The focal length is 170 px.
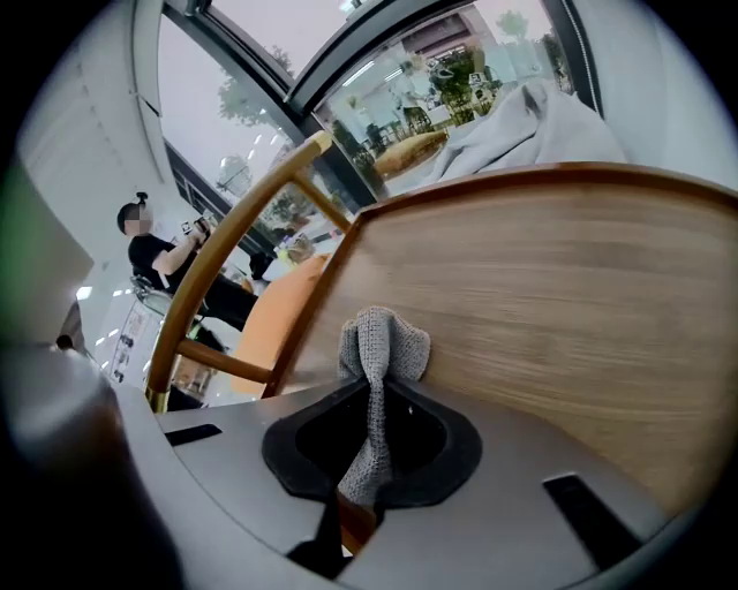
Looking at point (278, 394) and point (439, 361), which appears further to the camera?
point (278, 394)

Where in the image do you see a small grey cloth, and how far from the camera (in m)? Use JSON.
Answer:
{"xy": [382, 345], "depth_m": 0.105}

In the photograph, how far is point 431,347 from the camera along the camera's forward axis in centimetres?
10.4

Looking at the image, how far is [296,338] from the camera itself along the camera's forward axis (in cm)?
19.0

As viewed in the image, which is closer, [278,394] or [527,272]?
[527,272]

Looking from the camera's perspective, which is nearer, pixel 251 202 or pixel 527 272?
pixel 527 272

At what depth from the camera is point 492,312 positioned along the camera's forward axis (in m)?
0.091

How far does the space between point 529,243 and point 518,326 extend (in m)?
0.060

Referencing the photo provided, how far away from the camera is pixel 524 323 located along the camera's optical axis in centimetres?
7.7

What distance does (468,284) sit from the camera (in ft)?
0.359

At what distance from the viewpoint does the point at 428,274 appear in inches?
5.25

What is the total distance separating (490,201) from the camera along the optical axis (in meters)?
0.130

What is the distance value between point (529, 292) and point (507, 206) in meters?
0.081

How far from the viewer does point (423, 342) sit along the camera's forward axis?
11.2cm

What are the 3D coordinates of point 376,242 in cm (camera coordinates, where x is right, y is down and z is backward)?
(0.0, -5.9, -20.1)

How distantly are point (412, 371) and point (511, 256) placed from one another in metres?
0.102

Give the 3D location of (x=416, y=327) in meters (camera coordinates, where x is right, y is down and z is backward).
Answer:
(0.028, 0.024, -0.117)

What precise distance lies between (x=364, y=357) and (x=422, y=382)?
4.1 centimetres

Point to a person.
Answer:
[162, 259]
